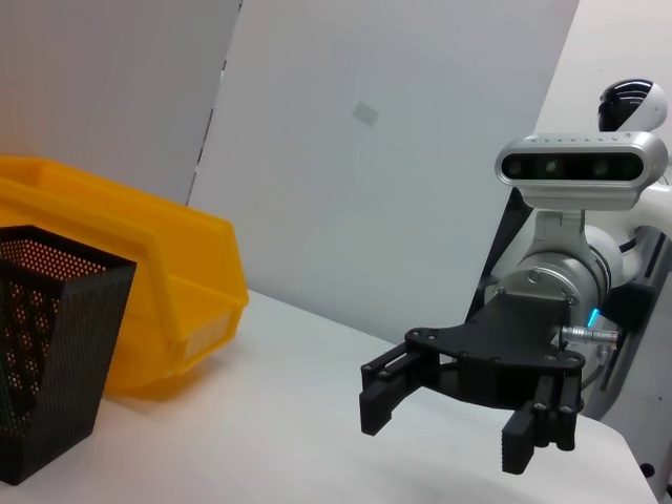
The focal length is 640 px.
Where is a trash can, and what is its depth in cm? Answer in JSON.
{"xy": [81, 341], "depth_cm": 33.3}
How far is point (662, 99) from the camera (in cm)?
190.0
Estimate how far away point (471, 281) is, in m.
0.811
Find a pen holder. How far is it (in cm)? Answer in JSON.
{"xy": [47, 368], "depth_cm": 31.0}
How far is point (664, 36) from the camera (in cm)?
233.1
